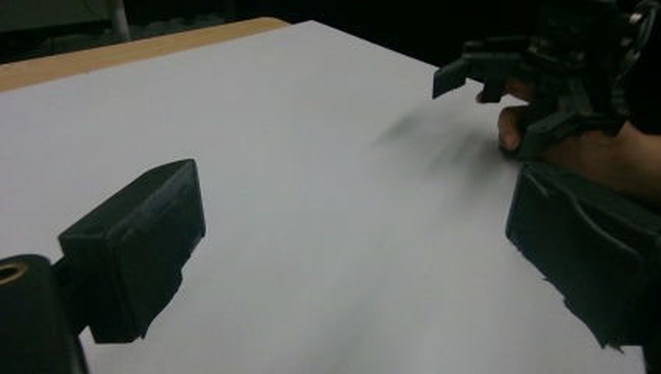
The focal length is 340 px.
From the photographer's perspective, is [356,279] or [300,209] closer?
[356,279]

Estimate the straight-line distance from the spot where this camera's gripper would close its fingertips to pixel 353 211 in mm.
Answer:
144

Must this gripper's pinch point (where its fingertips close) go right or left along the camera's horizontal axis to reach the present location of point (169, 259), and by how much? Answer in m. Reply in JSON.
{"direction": "left", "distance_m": 0.047}

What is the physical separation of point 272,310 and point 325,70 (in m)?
0.343

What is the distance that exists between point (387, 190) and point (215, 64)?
26.7 cm

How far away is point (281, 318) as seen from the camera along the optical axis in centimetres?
18.2

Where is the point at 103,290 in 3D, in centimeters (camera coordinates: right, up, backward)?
(-4.2, -1.9, -6.2)

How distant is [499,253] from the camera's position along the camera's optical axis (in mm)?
253

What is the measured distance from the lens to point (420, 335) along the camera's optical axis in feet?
0.625

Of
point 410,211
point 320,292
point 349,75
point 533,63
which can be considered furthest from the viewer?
point 349,75

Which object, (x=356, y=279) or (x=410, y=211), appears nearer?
(x=356, y=279)

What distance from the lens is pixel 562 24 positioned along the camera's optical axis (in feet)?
0.925

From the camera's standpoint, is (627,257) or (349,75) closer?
(627,257)

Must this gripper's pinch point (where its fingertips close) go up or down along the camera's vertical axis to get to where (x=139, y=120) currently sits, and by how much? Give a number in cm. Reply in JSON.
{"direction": "up", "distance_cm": 6.0}

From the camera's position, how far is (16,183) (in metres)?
0.218

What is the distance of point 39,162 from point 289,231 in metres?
0.182

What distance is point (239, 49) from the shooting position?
0.456 m

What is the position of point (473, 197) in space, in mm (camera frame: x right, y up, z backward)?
(124, -9, -295)

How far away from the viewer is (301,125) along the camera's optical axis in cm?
33.2

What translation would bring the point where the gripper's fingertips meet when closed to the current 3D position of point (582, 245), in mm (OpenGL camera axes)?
(42, -10, 42)

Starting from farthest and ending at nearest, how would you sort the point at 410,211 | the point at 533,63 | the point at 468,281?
the point at 533,63, the point at 410,211, the point at 468,281

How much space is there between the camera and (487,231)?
0.877ft

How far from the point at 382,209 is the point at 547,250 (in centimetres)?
18.5

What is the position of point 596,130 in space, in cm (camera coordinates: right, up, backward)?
(20.8, 4.5, -26.3)

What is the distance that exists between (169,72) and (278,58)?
142 millimetres

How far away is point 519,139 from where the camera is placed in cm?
33.3

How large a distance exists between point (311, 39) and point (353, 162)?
0.320m
